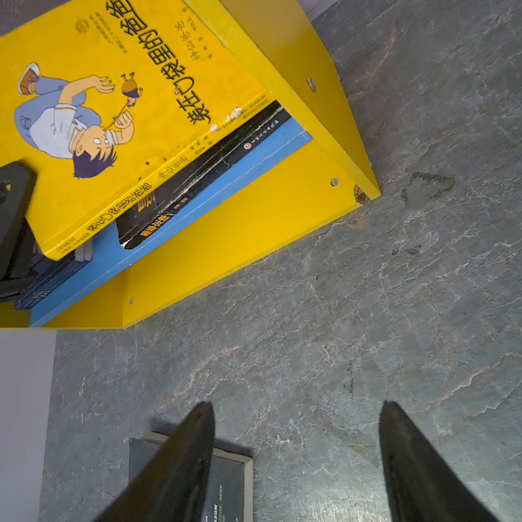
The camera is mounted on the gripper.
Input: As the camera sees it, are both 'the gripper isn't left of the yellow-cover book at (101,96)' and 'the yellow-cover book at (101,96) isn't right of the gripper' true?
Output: yes
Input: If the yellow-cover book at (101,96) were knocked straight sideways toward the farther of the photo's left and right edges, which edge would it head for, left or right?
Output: right
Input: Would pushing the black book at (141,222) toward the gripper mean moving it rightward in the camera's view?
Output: yes
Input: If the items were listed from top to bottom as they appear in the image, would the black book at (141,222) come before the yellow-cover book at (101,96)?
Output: no
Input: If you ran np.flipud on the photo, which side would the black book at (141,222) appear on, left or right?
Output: left
